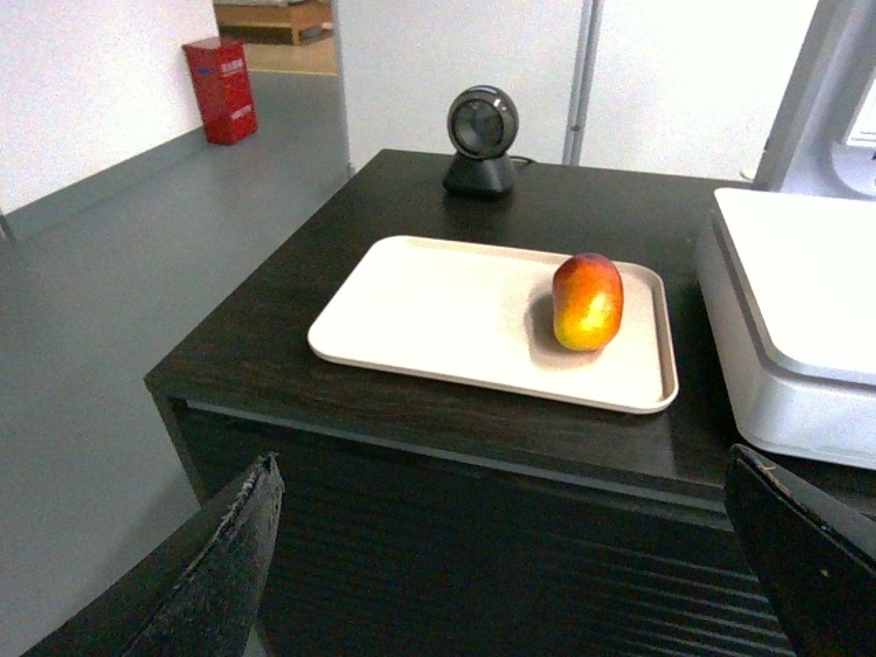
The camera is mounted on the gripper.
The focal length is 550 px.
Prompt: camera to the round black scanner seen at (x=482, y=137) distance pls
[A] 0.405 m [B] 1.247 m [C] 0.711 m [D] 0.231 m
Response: [C] 0.711 m

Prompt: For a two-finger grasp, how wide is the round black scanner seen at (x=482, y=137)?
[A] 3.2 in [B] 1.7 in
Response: [A] 3.2 in

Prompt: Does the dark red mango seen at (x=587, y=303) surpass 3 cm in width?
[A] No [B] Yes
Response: [B] Yes

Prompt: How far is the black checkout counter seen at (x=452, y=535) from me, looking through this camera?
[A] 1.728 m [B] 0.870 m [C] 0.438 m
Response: [C] 0.438 m

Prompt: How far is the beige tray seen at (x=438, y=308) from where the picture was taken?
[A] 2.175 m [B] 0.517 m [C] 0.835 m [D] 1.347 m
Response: [B] 0.517 m

